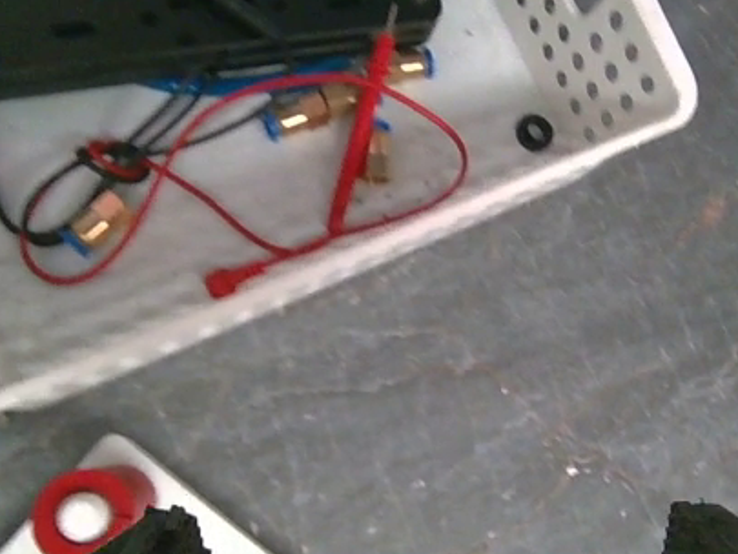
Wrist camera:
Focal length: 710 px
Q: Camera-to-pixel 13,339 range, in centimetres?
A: 29.8 centimetres.
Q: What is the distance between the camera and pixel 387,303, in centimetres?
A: 32.8 centimetres.
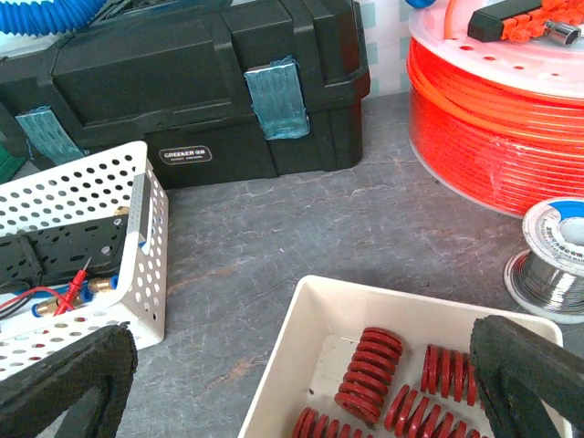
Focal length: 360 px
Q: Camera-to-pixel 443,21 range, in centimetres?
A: 31.9 centimetres.
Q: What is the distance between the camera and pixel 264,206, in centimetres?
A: 38.9 centimetres.
